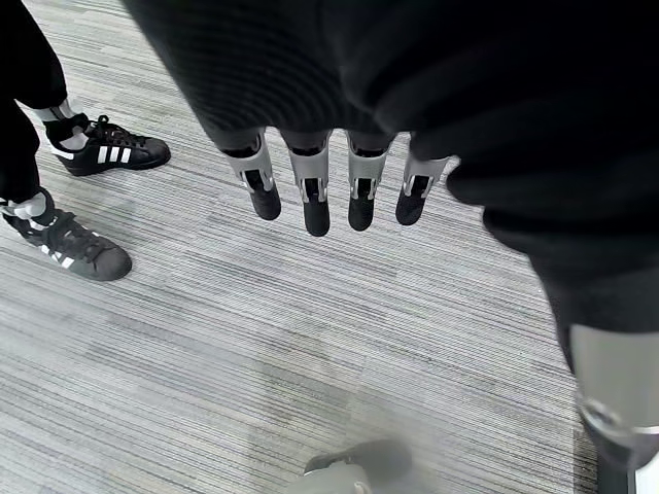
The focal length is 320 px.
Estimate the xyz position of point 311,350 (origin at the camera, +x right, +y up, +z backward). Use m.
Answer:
(-0.046, -0.156, -0.592)

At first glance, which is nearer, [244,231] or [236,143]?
[236,143]

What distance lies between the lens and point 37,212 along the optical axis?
1.955ft

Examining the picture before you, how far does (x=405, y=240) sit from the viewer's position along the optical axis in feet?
2.30

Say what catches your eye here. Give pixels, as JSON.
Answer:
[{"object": "floor", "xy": [257, 329]}]

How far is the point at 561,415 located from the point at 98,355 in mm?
818

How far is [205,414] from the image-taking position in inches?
21.41

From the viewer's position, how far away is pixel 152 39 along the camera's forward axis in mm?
66

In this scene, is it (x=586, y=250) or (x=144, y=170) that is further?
(x=144, y=170)

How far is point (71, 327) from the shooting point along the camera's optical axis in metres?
0.60

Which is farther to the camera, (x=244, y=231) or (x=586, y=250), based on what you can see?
(x=244, y=231)

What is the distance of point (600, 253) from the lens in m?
0.06

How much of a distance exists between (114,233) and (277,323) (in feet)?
1.35

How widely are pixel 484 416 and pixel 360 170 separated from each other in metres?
0.55

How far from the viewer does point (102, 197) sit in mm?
733

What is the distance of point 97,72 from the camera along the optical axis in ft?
3.09

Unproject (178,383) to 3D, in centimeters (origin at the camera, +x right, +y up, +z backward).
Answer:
(-27.5, -20.5, -56.3)

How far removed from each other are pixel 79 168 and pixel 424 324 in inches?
33.11
